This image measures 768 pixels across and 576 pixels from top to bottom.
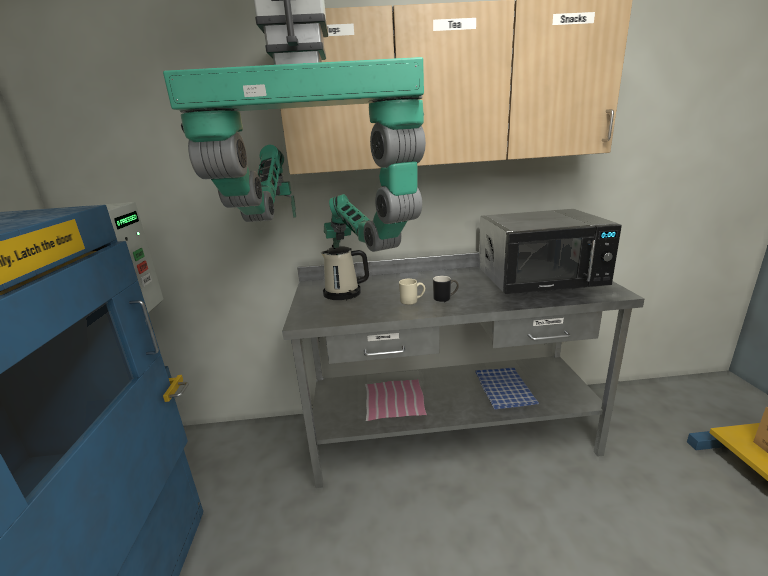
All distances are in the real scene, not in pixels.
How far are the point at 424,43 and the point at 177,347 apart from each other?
195.0 centimetres

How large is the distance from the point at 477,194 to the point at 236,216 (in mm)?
1230

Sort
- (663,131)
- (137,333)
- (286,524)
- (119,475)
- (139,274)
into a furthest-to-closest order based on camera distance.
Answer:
(663,131) → (286,524) → (139,274) → (137,333) → (119,475)

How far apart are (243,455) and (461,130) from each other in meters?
1.964

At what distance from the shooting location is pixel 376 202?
112.3 centimetres

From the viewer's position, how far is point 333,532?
5.523ft

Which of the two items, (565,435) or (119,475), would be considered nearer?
(119,475)

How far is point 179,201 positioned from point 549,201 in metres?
1.880

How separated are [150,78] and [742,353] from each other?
11.909ft

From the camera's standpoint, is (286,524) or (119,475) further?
(286,524)

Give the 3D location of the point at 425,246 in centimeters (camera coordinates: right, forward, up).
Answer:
(22.3, 209.6, 22.3)

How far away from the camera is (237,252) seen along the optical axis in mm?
2025

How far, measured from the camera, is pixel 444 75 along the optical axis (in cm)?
149.1

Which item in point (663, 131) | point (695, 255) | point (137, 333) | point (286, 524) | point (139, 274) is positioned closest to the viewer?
point (137, 333)

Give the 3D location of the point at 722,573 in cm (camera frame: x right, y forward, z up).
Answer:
(125.1, 144.4, -105.5)

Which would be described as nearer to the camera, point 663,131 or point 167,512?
point 167,512

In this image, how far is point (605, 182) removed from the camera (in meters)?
2.050

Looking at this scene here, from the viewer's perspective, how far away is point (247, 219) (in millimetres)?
1326

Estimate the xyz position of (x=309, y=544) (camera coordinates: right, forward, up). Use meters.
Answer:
(-0.313, 1.640, -1.077)

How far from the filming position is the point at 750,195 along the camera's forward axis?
7.030ft

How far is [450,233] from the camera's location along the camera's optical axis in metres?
2.082

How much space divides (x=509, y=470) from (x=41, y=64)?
279.9cm

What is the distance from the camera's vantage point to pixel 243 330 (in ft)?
7.175
